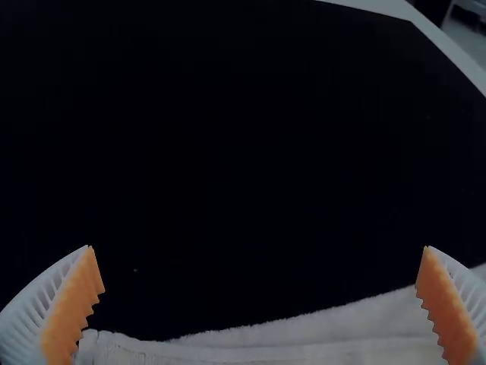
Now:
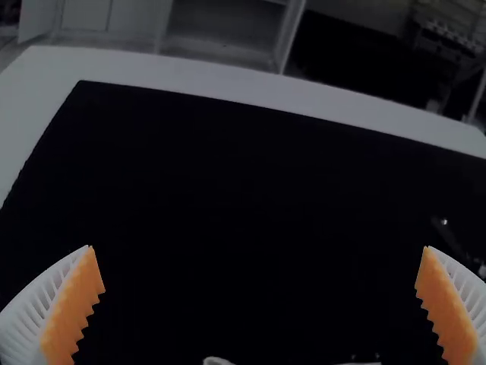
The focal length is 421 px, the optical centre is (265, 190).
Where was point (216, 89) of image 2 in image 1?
out of view
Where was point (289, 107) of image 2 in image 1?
out of view
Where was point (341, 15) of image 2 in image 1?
out of view
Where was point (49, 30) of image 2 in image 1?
out of view
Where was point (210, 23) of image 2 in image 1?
out of view
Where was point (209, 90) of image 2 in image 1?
out of view
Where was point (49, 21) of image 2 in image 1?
out of view
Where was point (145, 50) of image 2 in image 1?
out of view
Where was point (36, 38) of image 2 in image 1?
out of view
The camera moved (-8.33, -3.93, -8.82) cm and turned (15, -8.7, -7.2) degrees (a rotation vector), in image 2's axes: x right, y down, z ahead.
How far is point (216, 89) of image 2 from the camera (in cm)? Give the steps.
In image 1: out of view, so can't triangulate
Depth: about 83.5 cm
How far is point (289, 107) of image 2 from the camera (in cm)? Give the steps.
In image 1: out of view, so can't triangulate
Depth: about 85.2 cm
